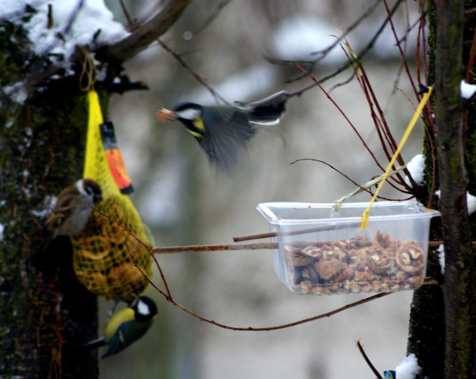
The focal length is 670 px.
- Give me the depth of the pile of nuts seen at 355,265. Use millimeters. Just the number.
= 673
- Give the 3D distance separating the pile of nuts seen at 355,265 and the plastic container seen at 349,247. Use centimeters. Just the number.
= 1.8
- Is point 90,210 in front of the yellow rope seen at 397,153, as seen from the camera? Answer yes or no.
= no
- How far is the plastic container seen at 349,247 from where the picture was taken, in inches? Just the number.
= 26.6
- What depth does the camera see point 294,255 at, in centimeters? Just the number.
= 67.4
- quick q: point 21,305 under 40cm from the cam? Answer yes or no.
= no
